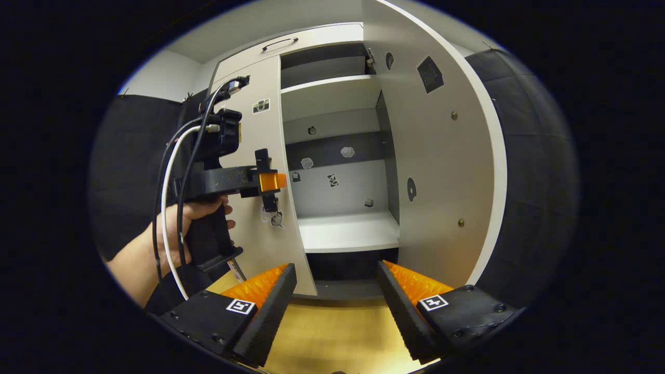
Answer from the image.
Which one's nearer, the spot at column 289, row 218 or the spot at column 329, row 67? the spot at column 289, row 218
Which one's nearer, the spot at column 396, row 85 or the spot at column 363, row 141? the spot at column 396, row 85
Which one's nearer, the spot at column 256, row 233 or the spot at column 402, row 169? the spot at column 402, row 169
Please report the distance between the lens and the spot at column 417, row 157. 201 mm
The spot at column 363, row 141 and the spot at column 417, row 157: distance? 410 mm
